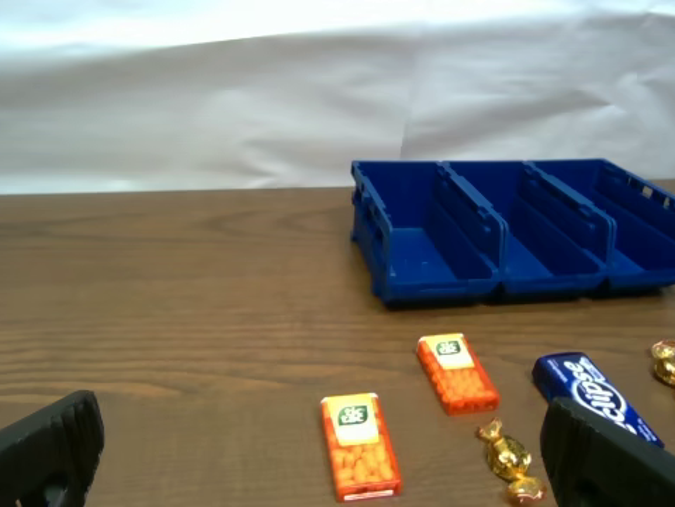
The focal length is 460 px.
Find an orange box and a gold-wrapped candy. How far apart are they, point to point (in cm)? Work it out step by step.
Orange box: at (360, 452), depth: about 27.2 cm
Gold-wrapped candy: at (508, 457), depth: about 27.4 cm
Offset in the image plane: about 9.0 cm
Depth offset = 27.4 - 27.2 = 0.2 cm
Straight-line distance = sqrt(offset in the image plane^2 + depth offset^2) = sqrt(9.0^2 + 0.2^2) = 9.0 cm
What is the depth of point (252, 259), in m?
0.471
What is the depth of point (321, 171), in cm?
62.3
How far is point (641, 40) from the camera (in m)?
0.573
